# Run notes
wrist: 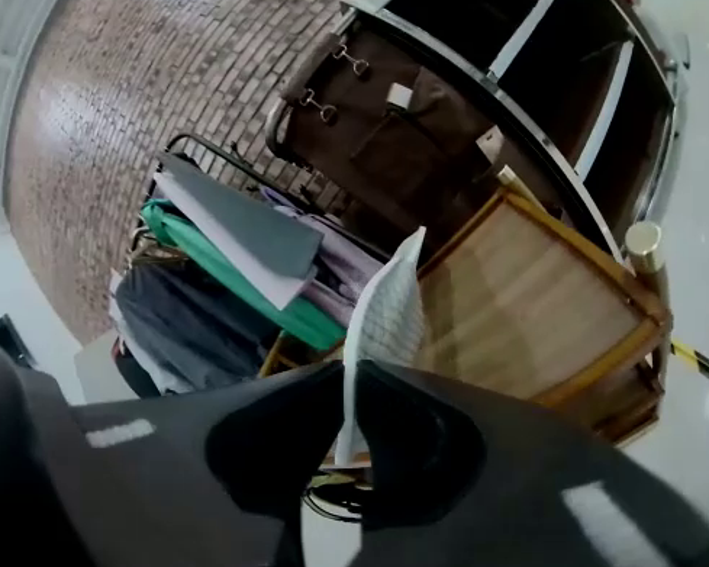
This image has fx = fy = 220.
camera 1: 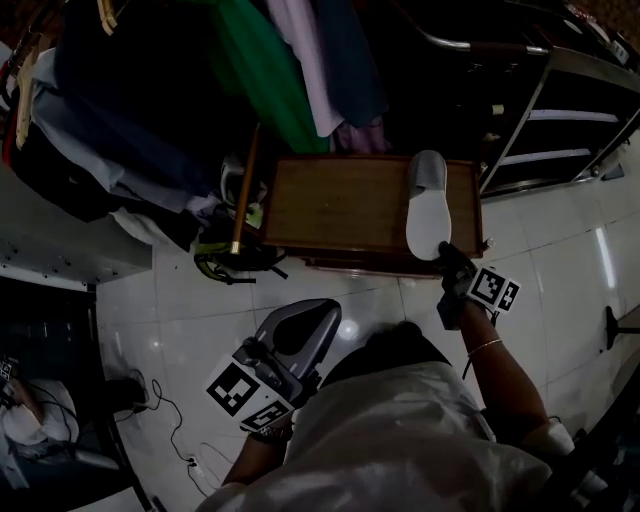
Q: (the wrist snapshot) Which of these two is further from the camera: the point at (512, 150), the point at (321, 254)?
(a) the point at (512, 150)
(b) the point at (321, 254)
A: b
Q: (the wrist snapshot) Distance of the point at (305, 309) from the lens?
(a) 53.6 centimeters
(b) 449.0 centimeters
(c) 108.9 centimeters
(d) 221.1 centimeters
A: a
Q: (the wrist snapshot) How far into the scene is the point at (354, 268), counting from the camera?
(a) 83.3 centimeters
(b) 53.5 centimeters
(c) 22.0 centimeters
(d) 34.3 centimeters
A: b
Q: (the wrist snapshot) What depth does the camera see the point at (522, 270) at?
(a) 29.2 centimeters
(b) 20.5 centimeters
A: b
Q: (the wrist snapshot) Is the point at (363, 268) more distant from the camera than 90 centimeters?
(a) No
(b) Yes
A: a
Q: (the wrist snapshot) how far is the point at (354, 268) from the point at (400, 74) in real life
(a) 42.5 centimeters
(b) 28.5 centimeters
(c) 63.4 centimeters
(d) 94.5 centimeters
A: a
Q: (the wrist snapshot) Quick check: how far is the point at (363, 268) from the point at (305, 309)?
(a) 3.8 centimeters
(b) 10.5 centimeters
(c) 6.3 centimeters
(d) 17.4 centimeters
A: d
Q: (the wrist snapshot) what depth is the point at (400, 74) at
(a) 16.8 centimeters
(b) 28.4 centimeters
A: b
